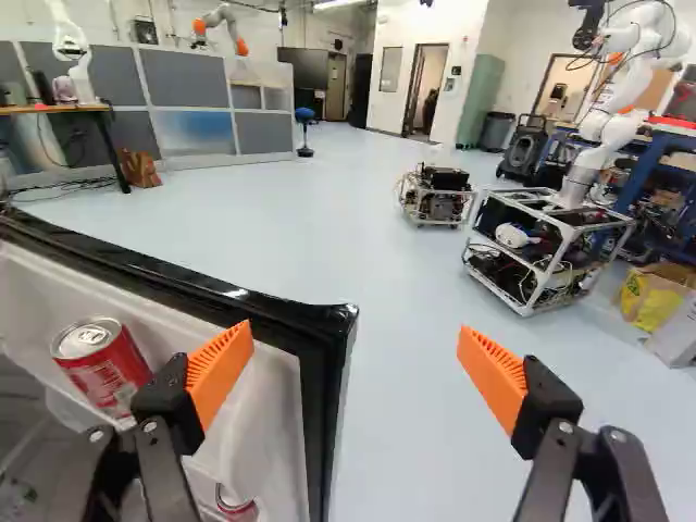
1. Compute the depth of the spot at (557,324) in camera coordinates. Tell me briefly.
That's 4.7 feet.
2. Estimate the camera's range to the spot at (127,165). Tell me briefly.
Approximately 8.2 feet.
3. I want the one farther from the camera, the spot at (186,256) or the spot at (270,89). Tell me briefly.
The spot at (270,89) is further.
